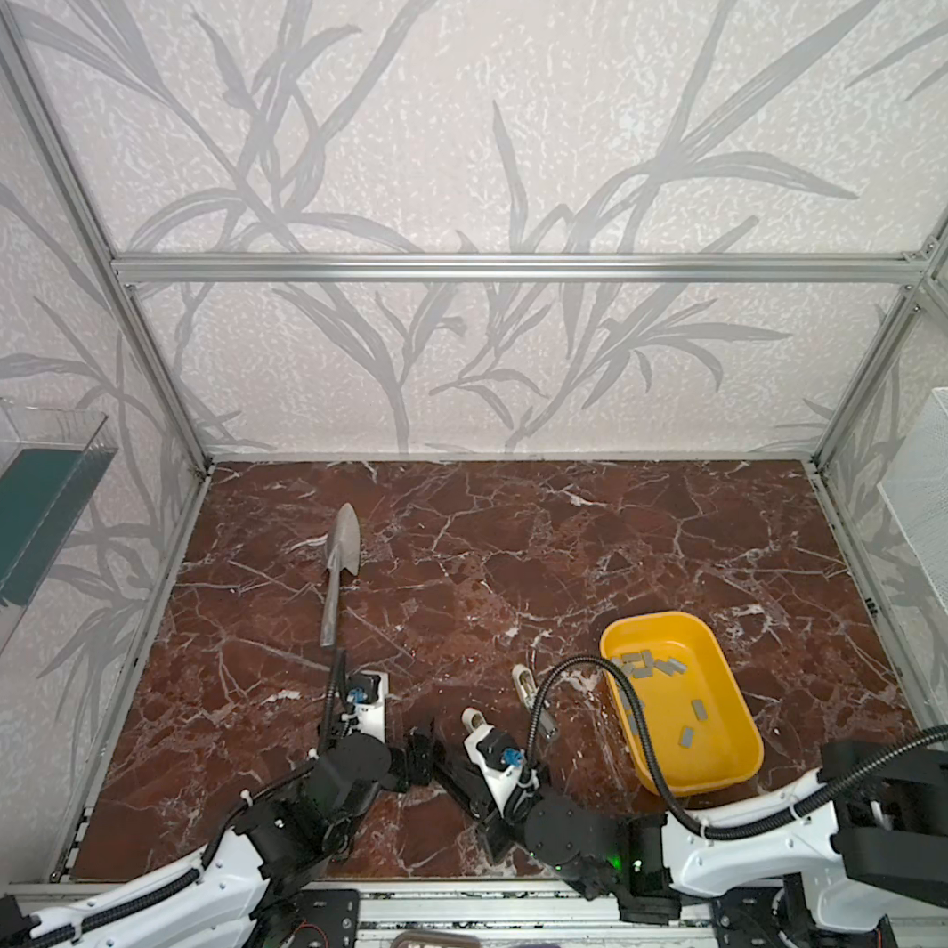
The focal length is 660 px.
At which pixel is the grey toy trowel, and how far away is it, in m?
(344, 556), 1.072 m
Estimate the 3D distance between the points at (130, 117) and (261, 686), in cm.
76.7
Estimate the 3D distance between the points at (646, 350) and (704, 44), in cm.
43.5
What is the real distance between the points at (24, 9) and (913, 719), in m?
1.424
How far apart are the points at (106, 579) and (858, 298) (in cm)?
123.9
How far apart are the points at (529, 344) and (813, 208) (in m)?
0.450
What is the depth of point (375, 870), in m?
0.799
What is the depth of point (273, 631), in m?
1.009
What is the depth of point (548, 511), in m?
1.169
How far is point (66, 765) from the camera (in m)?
0.892
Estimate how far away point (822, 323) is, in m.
1.073
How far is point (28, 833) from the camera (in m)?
0.822
